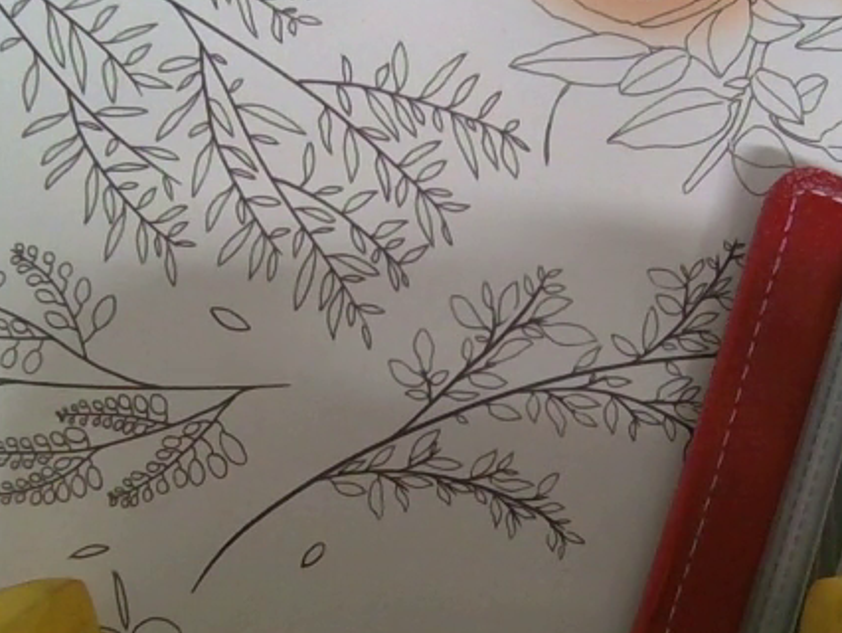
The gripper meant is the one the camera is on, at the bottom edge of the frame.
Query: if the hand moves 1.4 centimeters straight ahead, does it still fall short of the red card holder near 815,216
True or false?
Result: True.
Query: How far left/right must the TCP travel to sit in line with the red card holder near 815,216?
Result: Roughly 4.5 centimeters to the right for the red card holder near 815,216.
